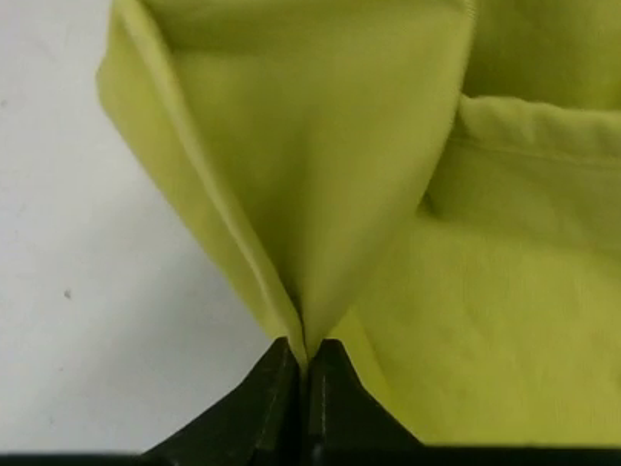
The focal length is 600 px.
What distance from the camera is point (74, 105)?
18.9 centimetres

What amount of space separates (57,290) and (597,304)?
17.6 cm

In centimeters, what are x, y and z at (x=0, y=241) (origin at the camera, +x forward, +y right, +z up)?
(20.8, -10.6, -0.3)

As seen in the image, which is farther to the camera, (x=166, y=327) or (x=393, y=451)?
(x=166, y=327)

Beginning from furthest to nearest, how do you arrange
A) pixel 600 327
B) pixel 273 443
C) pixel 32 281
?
1. pixel 32 281
2. pixel 600 327
3. pixel 273 443

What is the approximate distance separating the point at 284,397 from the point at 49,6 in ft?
0.458

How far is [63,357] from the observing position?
0.217 m

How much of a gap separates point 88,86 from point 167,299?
0.070 metres

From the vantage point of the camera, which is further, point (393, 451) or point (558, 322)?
point (558, 322)

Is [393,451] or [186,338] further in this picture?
[186,338]

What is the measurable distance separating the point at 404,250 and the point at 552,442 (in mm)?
79

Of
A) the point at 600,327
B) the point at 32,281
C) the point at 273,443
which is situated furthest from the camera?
the point at 32,281

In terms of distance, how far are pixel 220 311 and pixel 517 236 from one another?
9.7 cm

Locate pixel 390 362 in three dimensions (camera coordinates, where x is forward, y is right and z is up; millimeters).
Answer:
(187, 25, -41)

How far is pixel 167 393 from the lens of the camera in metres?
0.212

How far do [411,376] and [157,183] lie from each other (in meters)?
0.100

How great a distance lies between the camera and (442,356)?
0.603ft

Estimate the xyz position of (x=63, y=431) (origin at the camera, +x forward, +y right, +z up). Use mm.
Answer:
(227, -95, -77)

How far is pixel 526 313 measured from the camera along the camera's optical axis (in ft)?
0.573

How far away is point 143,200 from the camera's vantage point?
0.632 feet

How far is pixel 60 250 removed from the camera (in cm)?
20.5

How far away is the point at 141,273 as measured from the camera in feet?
0.657

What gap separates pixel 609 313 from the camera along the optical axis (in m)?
0.170
